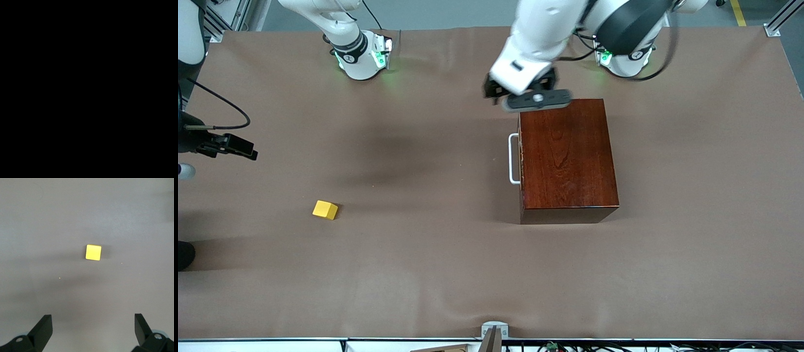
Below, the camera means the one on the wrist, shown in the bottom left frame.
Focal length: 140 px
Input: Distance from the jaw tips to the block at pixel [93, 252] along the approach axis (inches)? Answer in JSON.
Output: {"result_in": 12.8}
